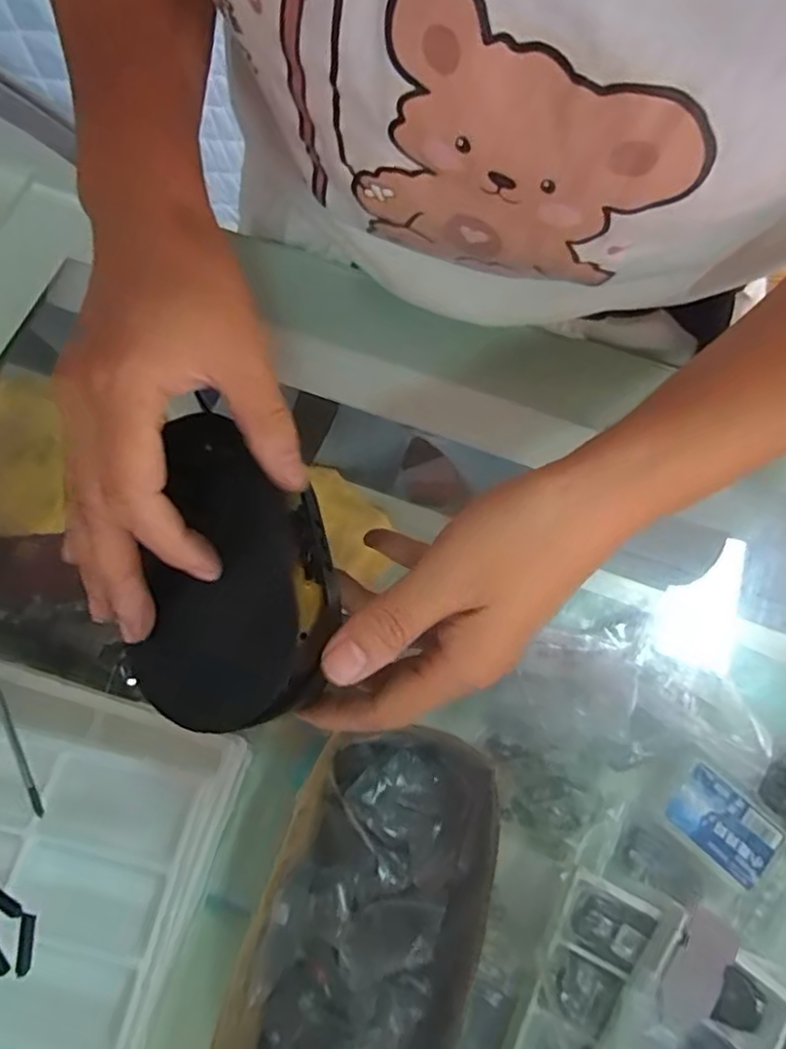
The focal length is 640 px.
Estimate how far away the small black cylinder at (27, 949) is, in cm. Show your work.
Edge pixels: (29, 913), (21, 977)
True size ~ 2.4 cm
Size in the image = sqrt((29 - 21)**2 + (977 - 913)**2) = 64 px
Depth = focal length * true size / size in the image = 640 * 2.4 / 64 = 24.0 cm
